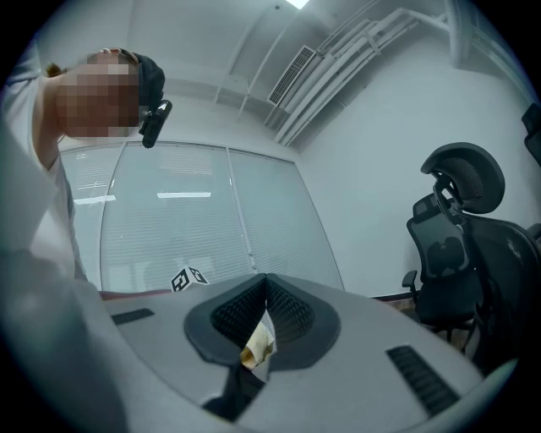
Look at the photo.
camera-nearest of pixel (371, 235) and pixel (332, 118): Pixel (371, 235).
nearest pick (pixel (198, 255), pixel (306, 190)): Pixel (198, 255).
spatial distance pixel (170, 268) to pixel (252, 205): 84 cm.
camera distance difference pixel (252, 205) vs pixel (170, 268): 54 cm.
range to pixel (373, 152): 121 cm.
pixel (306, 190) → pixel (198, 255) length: 157 cm.
